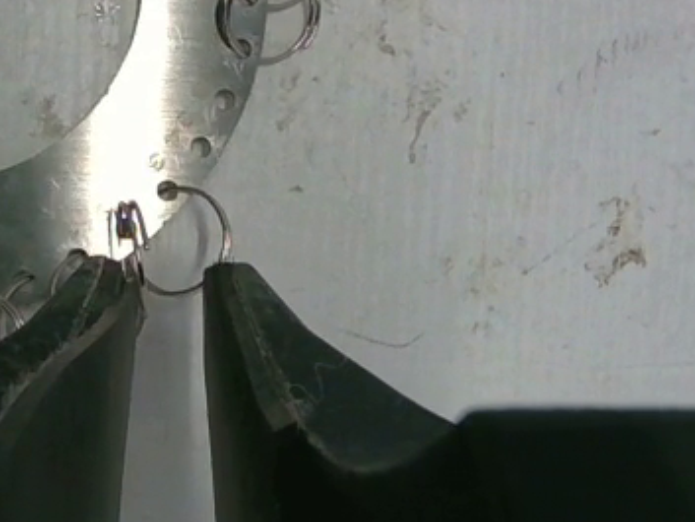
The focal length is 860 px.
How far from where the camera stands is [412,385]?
0.199 meters

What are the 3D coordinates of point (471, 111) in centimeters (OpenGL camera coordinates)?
(2.8, 3.5, -20.2)

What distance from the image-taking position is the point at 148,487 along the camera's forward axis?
17.8cm

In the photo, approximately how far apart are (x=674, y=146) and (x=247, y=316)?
146 mm

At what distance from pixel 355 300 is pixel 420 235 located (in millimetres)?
21

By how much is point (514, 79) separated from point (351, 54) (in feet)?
0.133

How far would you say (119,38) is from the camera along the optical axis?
17.1 cm

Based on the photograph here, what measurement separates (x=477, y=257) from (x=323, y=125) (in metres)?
0.047

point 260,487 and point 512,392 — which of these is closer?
point 260,487

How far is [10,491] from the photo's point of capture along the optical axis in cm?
6.2

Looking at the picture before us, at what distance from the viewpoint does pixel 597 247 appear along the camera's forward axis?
21.6cm

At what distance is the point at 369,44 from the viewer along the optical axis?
0.192 meters

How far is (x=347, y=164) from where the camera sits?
191 mm

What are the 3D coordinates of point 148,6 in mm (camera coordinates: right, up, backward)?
(-41, 53, -172)

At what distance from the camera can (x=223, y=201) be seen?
18.1 cm

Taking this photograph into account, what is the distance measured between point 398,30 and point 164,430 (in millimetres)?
102

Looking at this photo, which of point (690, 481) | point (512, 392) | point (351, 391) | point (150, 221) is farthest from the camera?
point (512, 392)

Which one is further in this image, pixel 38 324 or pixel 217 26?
pixel 217 26

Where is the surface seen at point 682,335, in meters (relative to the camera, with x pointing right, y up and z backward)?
(0.078, -0.017, -0.226)

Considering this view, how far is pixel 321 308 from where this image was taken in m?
0.190

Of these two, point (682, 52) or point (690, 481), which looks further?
point (682, 52)

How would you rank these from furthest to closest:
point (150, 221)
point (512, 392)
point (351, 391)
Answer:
point (512, 392), point (150, 221), point (351, 391)
